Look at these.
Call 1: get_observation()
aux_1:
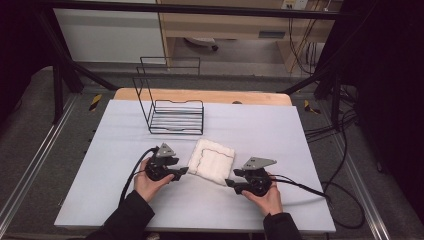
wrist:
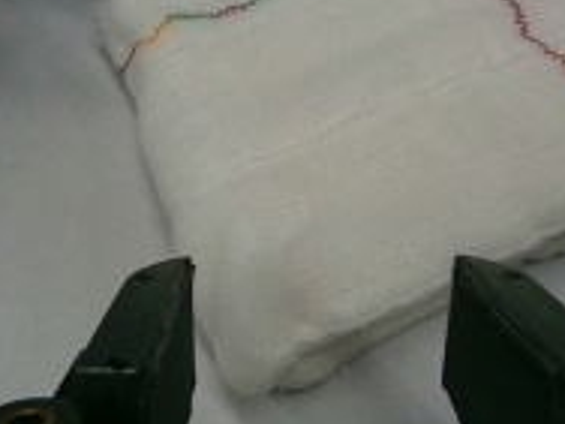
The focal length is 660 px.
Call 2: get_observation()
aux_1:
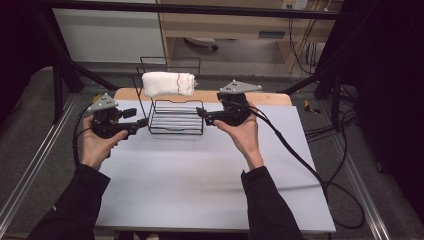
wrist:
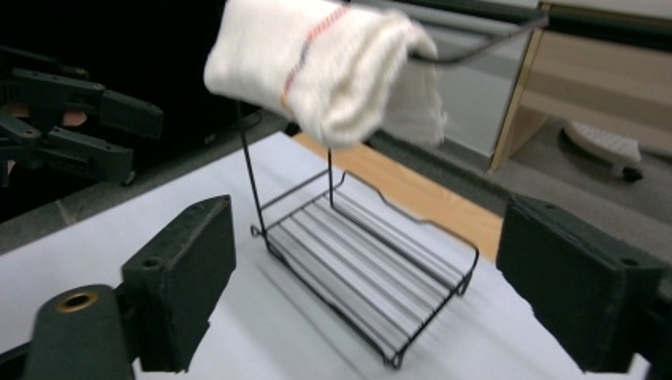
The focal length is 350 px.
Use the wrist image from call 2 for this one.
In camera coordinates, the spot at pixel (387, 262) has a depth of 392 mm.
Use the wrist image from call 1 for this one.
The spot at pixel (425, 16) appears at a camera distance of 182 mm.
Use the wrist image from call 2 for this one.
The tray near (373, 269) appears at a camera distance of 385 mm.
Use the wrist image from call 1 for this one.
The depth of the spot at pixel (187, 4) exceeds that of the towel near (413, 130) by 40 mm.
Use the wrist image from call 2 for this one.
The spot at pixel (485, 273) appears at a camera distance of 375 mm.
